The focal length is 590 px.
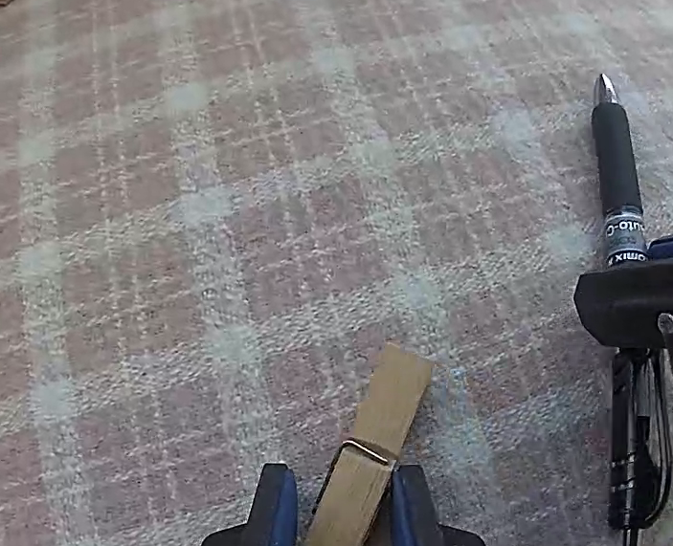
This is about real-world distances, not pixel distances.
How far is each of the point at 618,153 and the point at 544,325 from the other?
58 mm

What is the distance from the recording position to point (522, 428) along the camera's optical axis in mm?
130

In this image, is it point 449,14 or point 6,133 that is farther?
point 449,14

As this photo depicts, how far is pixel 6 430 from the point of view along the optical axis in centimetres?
12.6

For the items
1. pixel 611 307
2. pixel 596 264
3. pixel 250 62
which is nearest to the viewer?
pixel 611 307

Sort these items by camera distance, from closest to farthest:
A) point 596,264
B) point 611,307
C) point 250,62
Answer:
point 611,307 → point 596,264 → point 250,62

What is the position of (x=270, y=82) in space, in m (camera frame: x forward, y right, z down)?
(0.169, -0.020, -0.057)

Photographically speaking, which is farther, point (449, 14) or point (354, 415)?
point (449, 14)

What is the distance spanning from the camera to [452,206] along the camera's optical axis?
0.153 meters

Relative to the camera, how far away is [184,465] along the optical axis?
0.125 m

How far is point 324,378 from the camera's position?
0.439ft

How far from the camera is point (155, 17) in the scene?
181mm

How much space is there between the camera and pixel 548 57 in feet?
0.581

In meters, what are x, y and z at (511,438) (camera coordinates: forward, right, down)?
(0.129, 0.041, 0.038)

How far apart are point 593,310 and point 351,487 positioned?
65 mm

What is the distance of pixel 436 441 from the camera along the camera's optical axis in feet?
0.421

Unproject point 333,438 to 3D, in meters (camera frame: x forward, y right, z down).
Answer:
(0.128, -0.001, 0.037)

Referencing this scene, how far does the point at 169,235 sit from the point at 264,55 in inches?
2.61

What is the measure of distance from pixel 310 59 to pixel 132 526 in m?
0.139

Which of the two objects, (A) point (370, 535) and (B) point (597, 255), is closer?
(A) point (370, 535)

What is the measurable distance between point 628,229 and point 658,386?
0.043m

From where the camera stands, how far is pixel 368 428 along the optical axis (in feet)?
0.406

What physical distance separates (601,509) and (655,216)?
86 mm
